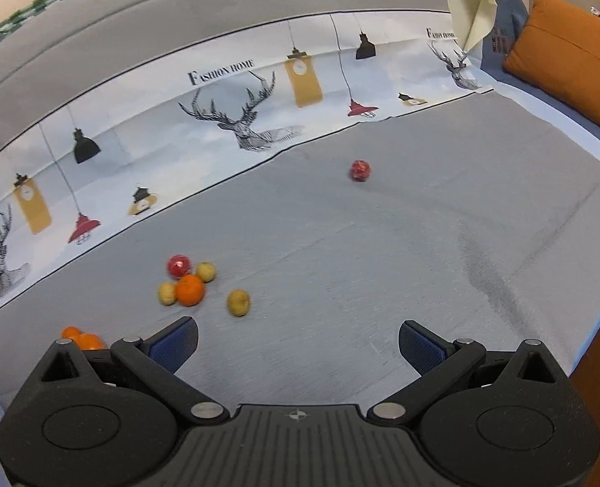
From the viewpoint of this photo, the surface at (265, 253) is 0.377 metres away.
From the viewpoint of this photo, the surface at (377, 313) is 0.301 metres away.
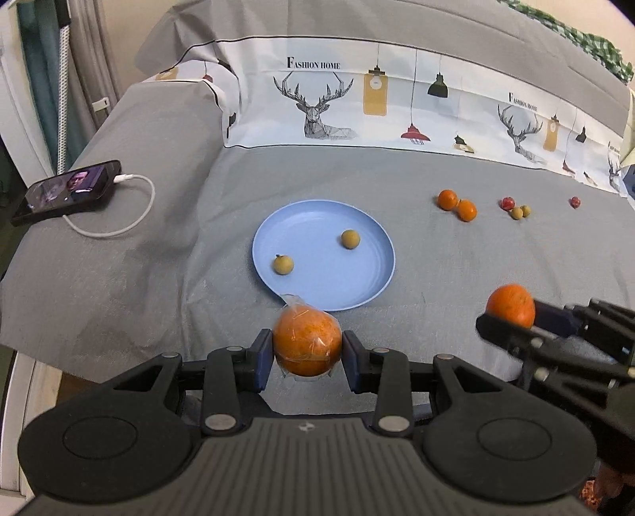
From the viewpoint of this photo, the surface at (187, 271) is 0.388 metres away.
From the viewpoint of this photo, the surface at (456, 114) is 0.647 metres away.
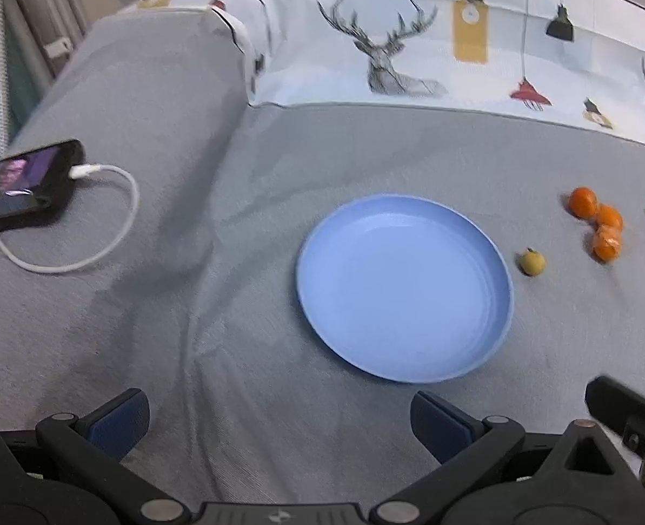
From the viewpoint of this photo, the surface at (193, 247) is 0.350 metres away.
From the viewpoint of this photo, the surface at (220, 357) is 0.327 metres away.
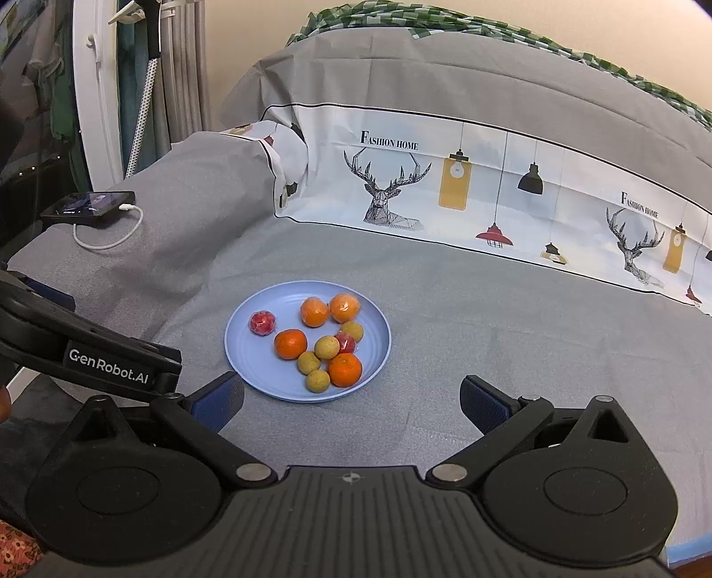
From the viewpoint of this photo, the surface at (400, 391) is 0.356 metres away.
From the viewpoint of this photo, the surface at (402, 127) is 0.648 metres away.
